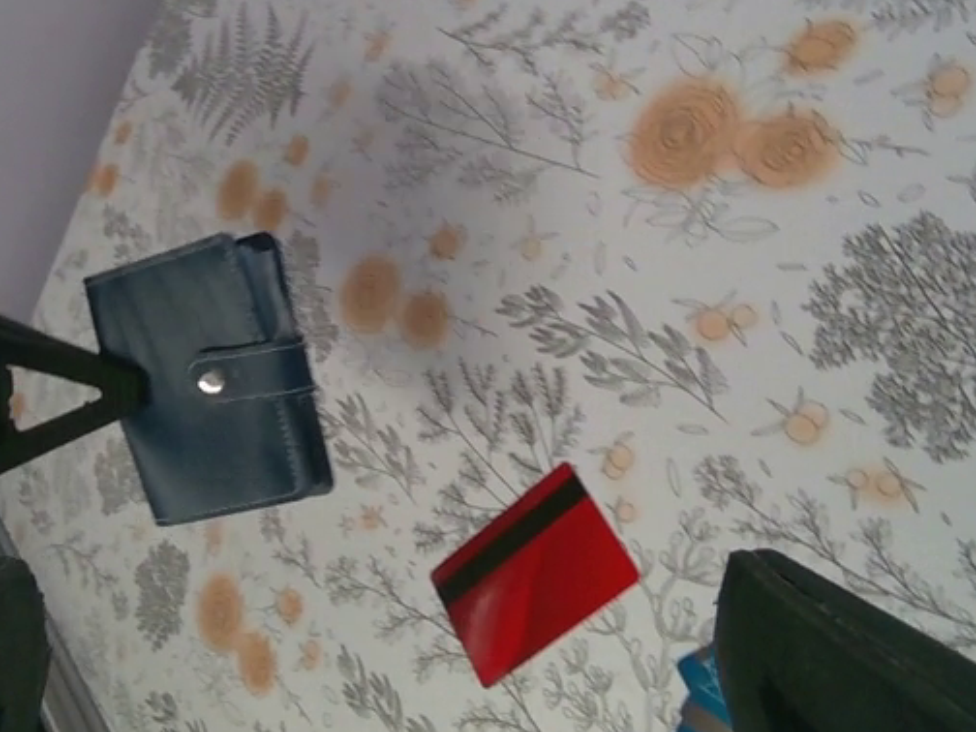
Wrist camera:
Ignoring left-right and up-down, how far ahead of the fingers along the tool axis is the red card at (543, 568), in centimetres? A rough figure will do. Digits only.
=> 18
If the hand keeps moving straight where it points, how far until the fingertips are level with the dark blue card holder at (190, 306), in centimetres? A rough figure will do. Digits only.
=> 21
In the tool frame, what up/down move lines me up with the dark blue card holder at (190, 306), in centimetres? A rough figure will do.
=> down by 6
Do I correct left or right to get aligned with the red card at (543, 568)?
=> right
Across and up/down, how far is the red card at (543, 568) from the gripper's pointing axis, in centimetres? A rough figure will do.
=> right by 6, down by 17
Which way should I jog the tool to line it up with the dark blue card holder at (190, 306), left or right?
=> left
